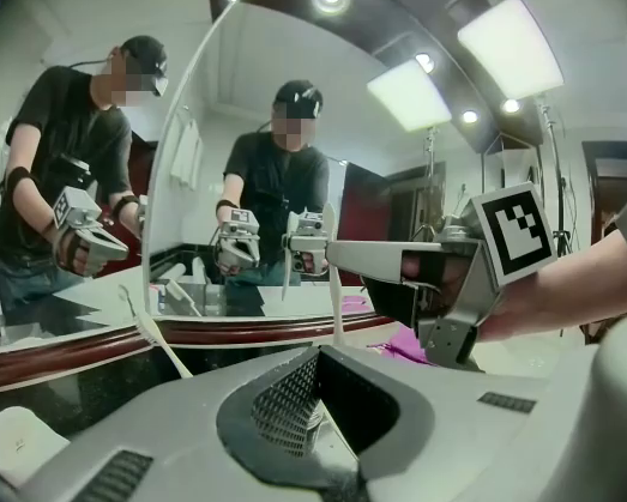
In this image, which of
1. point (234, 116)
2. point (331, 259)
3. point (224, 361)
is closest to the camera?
point (331, 259)

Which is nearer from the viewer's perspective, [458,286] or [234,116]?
[458,286]

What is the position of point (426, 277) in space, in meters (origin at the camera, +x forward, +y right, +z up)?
(0.125, 0.088, -0.020)

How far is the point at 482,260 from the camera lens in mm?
92

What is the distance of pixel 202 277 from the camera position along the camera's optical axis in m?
1.024

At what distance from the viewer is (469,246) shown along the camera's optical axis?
0.100 metres

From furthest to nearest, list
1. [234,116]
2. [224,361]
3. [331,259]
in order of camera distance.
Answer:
[234,116] → [224,361] → [331,259]

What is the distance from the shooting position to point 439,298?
12.7 cm

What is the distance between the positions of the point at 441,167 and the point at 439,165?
0.031 metres

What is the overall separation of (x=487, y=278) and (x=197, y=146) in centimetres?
152.4

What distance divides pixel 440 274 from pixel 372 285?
0.074 meters

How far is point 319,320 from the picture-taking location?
0.279 m

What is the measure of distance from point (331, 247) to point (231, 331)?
17.8 cm

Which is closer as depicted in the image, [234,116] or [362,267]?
[362,267]

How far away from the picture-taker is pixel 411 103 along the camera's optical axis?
0.723 m

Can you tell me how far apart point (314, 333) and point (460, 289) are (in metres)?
0.223

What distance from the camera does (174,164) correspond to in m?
0.807

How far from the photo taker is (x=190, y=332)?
19.7cm

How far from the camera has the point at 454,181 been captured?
1.325 metres

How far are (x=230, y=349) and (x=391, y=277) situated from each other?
0.743 feet

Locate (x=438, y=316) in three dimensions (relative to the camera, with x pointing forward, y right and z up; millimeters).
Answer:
(121, 99, -53)

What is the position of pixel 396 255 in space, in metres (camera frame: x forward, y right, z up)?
(0.130, 0.063, -0.004)

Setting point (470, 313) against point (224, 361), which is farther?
point (224, 361)
